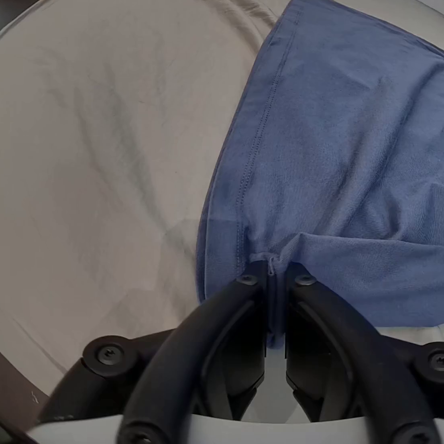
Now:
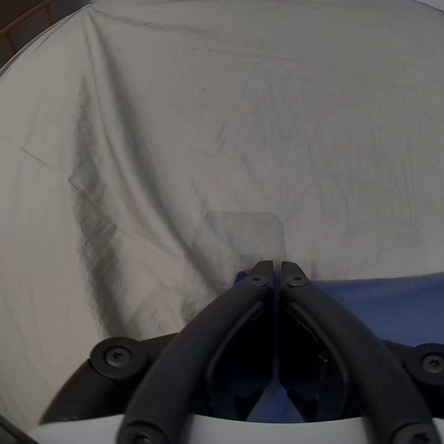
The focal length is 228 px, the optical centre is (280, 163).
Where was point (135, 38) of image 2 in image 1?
out of view
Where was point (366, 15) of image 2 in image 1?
out of view
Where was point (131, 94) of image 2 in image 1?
out of view
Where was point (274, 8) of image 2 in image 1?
out of view
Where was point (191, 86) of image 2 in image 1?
out of view
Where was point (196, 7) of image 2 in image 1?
out of view
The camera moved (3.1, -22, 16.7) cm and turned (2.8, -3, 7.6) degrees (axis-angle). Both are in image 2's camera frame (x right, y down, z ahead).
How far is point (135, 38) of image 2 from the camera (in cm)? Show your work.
Match in image 1: out of view, so can't triangulate
Depth by eye: about 26.5 cm
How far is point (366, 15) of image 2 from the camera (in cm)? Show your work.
Match in image 1: out of view, so can't triangulate
Depth by eye: about 38.8 cm
